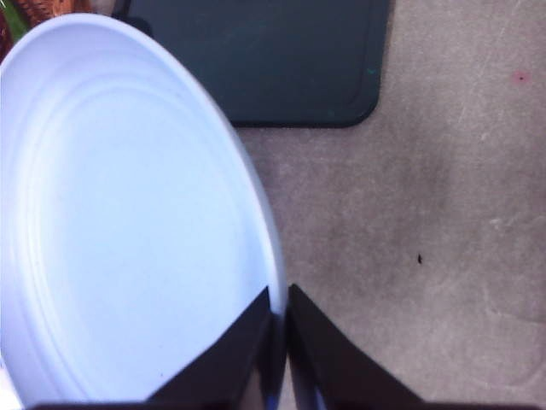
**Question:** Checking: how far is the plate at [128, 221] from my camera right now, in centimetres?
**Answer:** Roughly 17.0 cm.

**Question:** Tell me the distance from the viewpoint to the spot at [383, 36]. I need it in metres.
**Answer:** That's 0.279 m.

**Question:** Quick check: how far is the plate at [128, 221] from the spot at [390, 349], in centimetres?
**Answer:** It's about 16.9 cm.

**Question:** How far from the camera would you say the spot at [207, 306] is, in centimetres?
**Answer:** About 14.8 cm.

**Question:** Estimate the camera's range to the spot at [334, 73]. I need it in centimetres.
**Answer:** 28.8 cm or so.

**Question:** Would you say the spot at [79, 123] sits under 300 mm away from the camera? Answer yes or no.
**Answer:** yes

